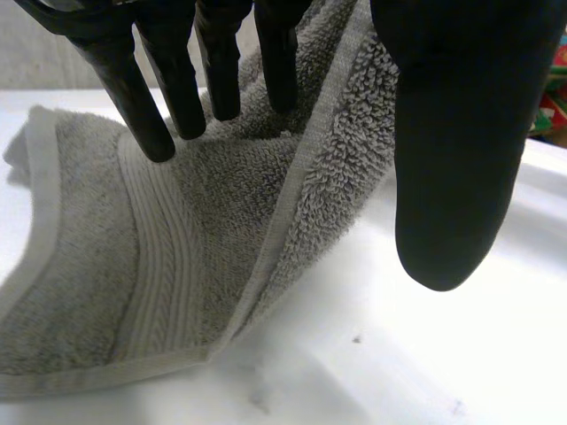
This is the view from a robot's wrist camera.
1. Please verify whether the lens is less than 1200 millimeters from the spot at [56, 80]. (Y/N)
Y
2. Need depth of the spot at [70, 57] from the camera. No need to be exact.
approx. 597 millimeters
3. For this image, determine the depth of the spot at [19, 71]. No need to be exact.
approx. 566 millimeters
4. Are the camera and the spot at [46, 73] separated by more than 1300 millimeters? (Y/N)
N
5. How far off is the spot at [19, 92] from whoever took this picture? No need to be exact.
approx. 565 millimeters
